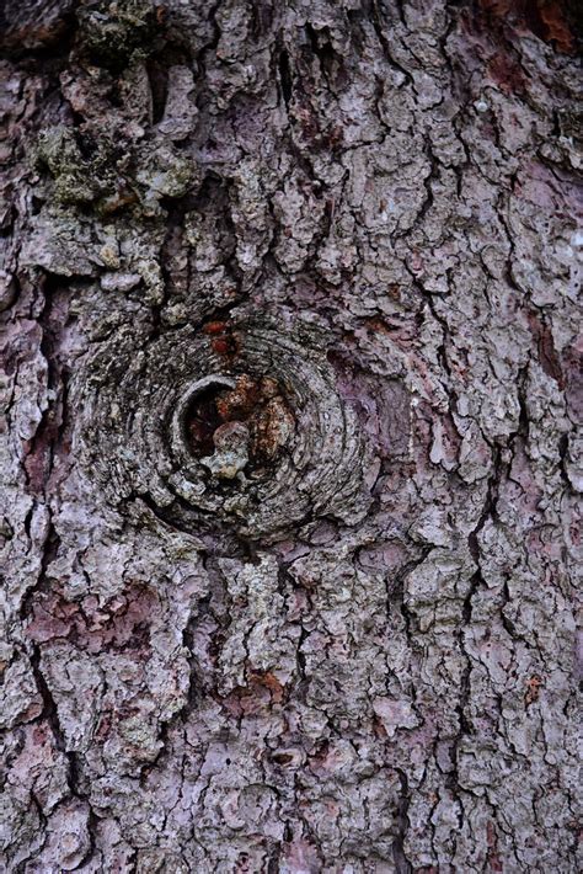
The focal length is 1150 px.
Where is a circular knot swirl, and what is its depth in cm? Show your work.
Location: (224, 427)
Edge pixels: (79, 398), (362, 457)
Size in pixels = √((362 - 79)² + (457 - 398)²) = 289 px
Actual size ≈ 12.0 cm
Depth = focal length × actual size / size in pixels = 1150 × 12.0 / 289 = 47.8 cm
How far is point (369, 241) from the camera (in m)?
0.482
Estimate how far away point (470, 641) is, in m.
0.477
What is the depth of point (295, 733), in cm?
47.3
